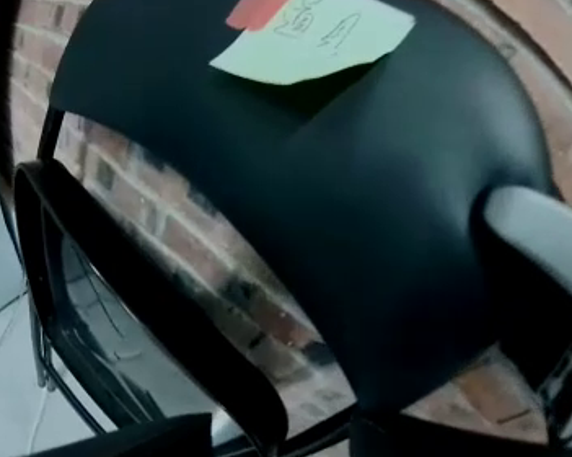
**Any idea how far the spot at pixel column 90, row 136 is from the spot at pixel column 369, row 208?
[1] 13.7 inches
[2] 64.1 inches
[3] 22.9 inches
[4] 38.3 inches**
1

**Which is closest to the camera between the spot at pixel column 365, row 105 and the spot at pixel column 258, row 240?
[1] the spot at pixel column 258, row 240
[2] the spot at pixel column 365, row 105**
2

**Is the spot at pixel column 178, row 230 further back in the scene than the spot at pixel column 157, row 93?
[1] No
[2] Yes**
2

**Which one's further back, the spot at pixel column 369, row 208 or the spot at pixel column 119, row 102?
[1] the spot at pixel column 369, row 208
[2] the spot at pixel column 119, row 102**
2

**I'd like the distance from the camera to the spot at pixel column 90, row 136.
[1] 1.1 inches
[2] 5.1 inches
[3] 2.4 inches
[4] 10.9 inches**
4

